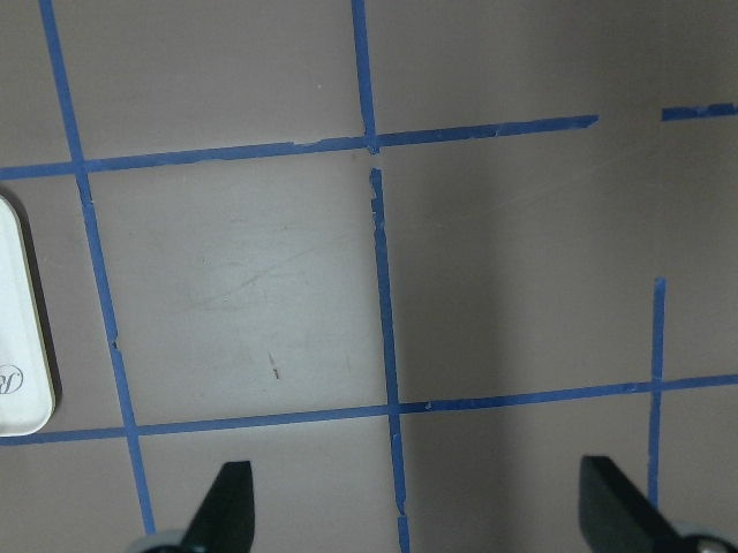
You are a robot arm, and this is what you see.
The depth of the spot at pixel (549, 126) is 433 millimeters.
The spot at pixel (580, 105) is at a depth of 429 millimeters.
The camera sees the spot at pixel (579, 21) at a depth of 415 millimeters.
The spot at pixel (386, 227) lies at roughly 450 millimeters from the camera.
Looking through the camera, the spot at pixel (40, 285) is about 457 millimeters away.
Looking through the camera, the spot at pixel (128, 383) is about 479 millimeters away.
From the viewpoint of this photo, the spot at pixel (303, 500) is 509 millimeters away.
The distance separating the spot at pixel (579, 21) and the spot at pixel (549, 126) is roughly 81 millimeters.
